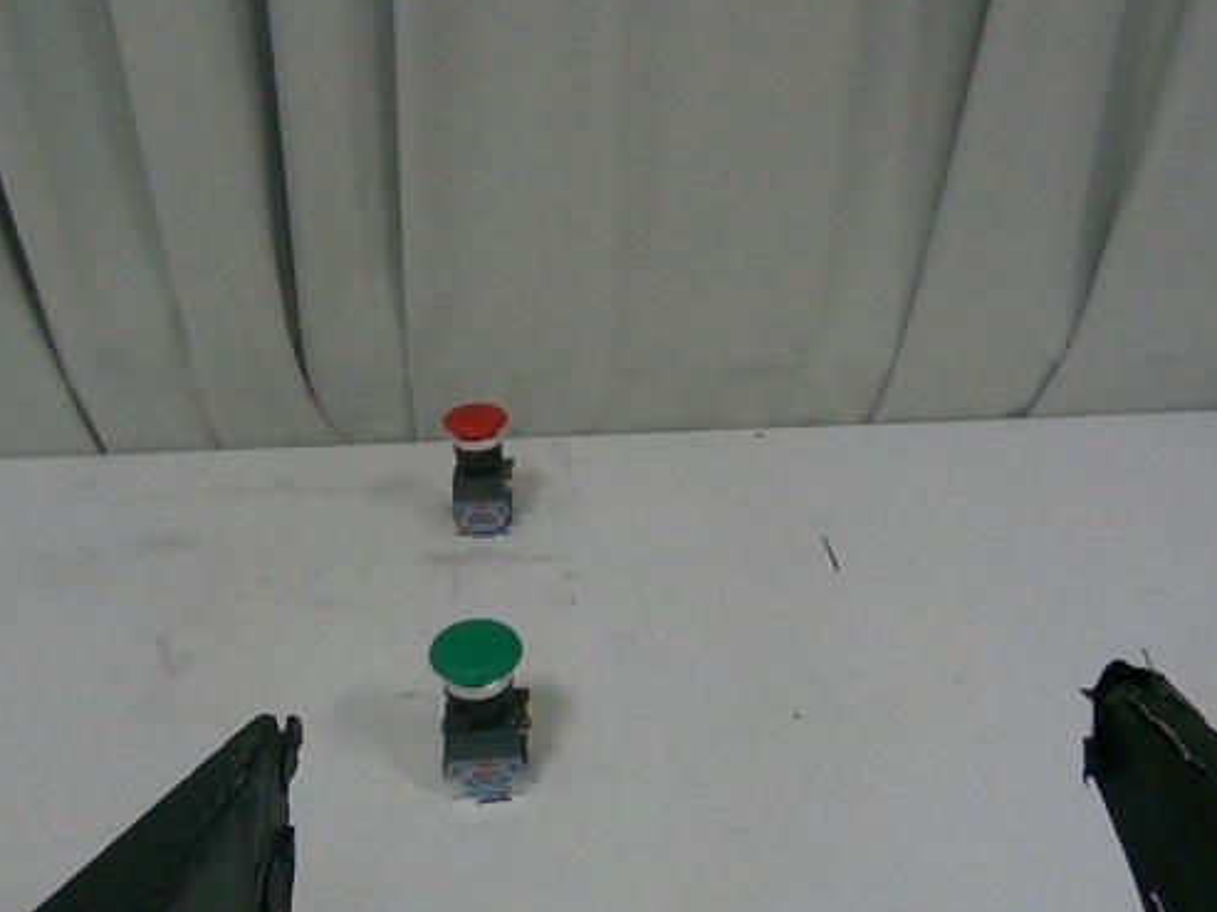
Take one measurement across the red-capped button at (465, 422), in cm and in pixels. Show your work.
Real span ≈ 3.6 cm
Edge pixels: (444, 422), (505, 422)
Span in the image = 505 − 444 = 61 px
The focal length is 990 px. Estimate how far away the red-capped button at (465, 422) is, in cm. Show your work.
Distance = focal length × real span ÷ span in the image = 990 × 3.6 ÷ 61 = 58.4 cm
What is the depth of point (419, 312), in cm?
64.0
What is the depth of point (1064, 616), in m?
0.529
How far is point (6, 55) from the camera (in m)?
0.545
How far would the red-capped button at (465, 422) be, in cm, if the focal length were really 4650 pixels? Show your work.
Distance = focal length × real span ÷ span in the image = 4650 × 3.6 ÷ 61 = 274.4 cm
